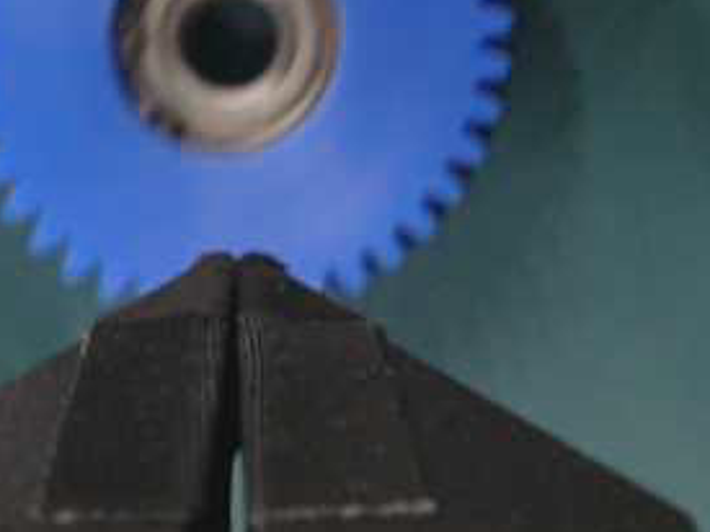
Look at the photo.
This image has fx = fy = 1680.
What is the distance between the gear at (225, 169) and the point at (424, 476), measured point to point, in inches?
They're about 6.0 inches apart.

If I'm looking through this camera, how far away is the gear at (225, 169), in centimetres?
I'd estimate 24.5 centimetres.

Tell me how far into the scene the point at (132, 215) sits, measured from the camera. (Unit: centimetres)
The point at (132, 215) sits about 24.5 centimetres away.

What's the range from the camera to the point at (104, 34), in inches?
The point at (104, 34) sits about 9.7 inches away.

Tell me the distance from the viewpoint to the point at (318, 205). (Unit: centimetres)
It's roughly 24.3 centimetres from the lens.

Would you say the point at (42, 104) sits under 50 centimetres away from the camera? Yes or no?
Yes.

